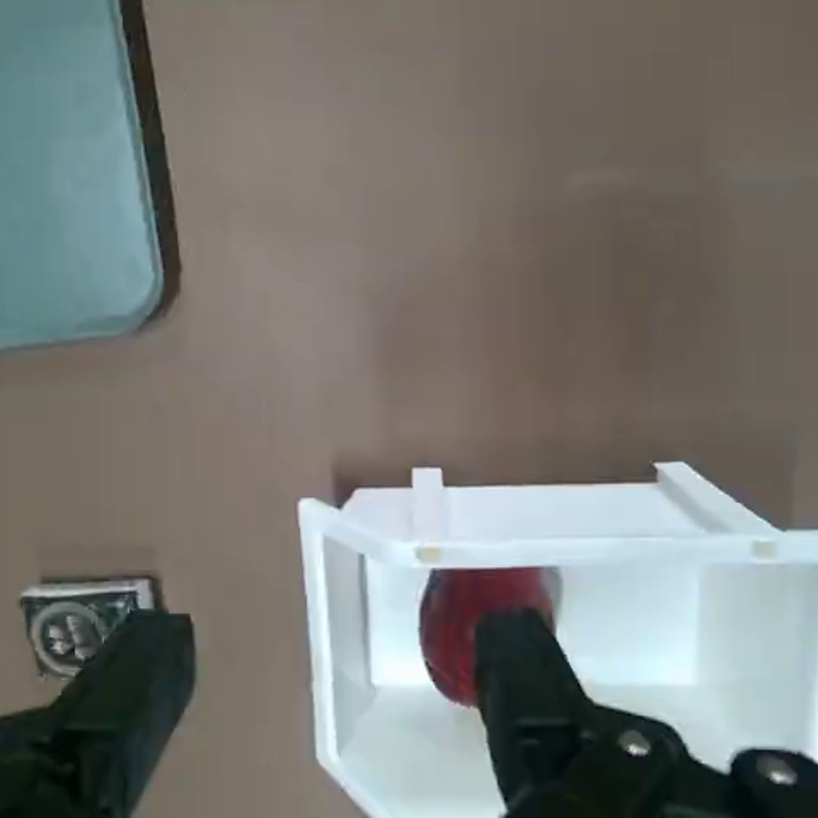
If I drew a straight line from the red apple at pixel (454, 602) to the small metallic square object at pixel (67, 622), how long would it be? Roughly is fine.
0.23 m
